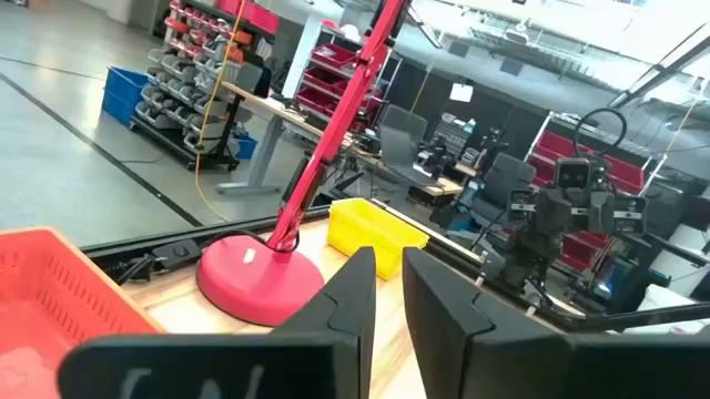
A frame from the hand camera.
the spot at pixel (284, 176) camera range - 365.1 cm
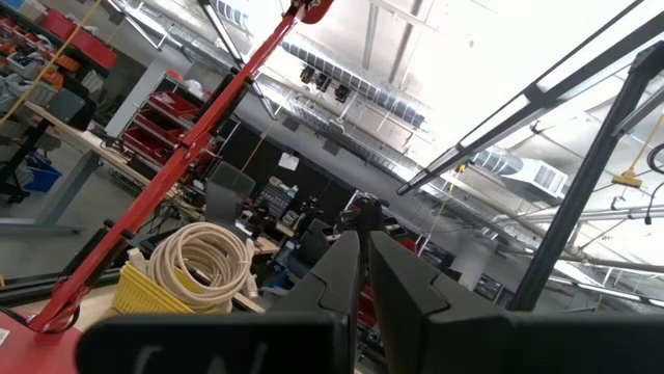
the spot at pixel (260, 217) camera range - 259.1 cm
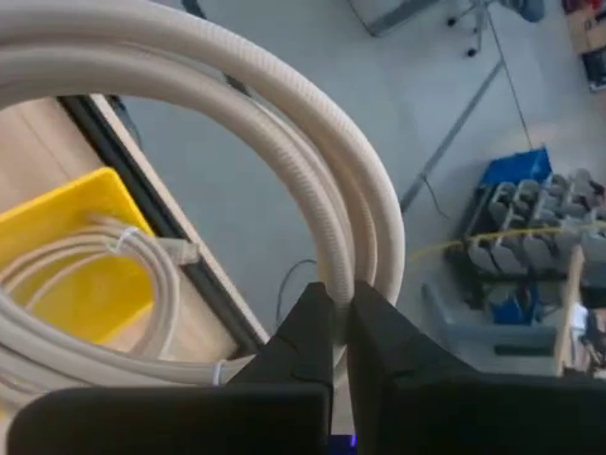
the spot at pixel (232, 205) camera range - 154.5 cm
